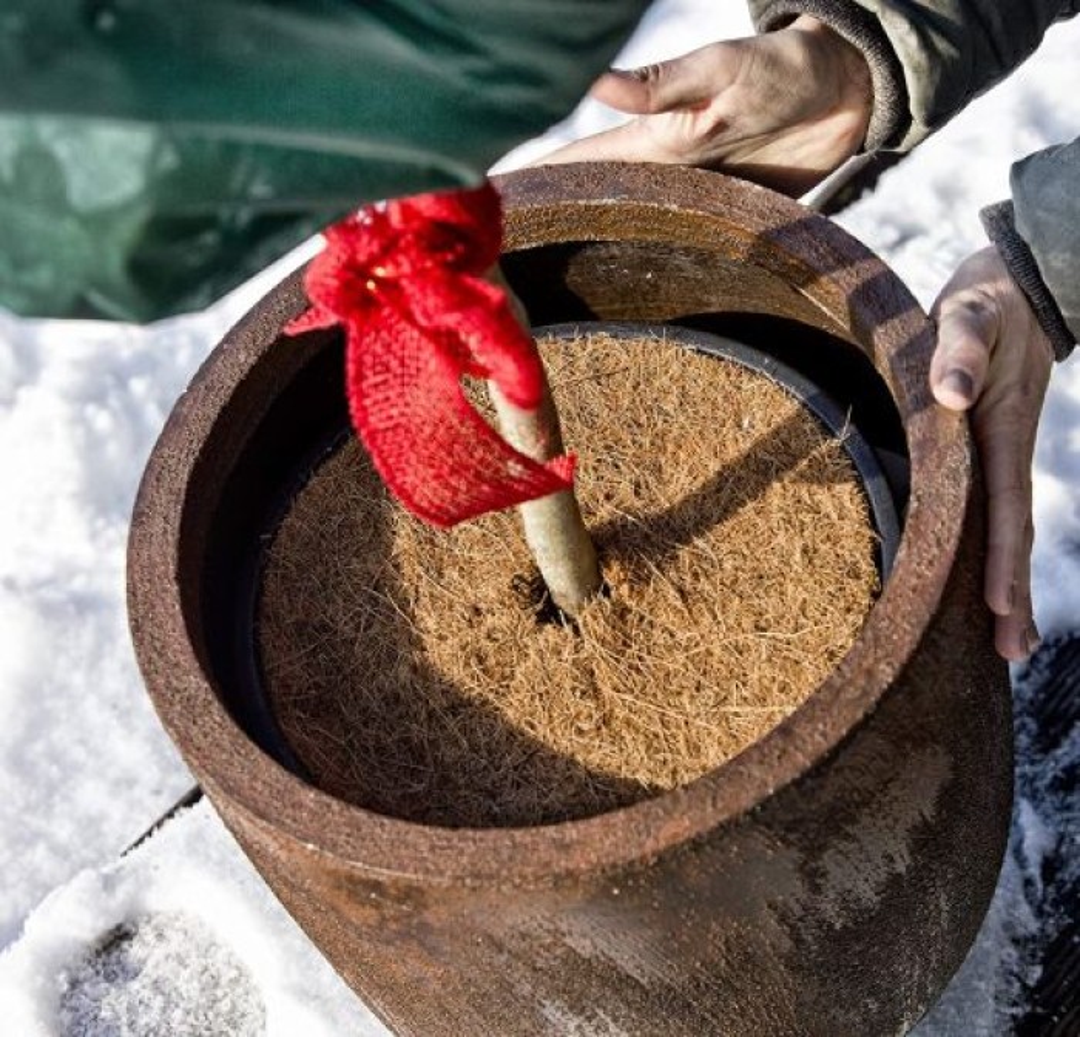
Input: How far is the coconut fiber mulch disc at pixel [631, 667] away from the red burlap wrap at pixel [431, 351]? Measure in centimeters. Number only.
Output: 24.5
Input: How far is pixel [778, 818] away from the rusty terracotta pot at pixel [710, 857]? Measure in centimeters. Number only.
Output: 3.3
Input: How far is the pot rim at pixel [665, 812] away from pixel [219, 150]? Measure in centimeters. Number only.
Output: 36.2
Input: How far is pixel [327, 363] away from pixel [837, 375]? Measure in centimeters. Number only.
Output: 26.1
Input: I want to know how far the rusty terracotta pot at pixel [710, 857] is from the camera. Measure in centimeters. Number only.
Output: 96.7
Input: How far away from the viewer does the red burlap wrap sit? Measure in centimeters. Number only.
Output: 91.9
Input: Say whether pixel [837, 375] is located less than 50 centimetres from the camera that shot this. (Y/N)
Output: N.
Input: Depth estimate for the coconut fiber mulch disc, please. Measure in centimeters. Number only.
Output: 110.2
